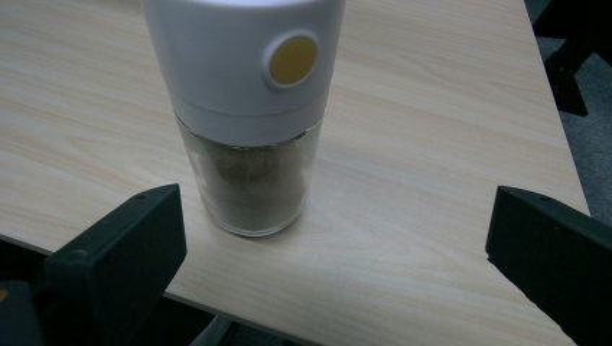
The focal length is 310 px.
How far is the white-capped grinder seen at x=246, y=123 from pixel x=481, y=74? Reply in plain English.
The Euclidean distance from the white-capped grinder seen at x=246, y=123 to pixel x=481, y=74 measures 10.0 inches.
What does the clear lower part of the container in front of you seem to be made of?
Glass
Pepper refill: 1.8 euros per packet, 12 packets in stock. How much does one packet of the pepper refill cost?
One packet of the pepper refill costs 1.8 euros.
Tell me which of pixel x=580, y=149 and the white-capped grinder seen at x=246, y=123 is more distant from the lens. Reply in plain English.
In terms of distance to the camera, between pixel x=580, y=149 and the white-capped grinder seen at x=246, y=123 the larger belongs to pixel x=580, y=149.
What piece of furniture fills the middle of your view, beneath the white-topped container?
Table
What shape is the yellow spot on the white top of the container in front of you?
Round or oval
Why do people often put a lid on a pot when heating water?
A lid keeps the heat in, so the water boils faster.
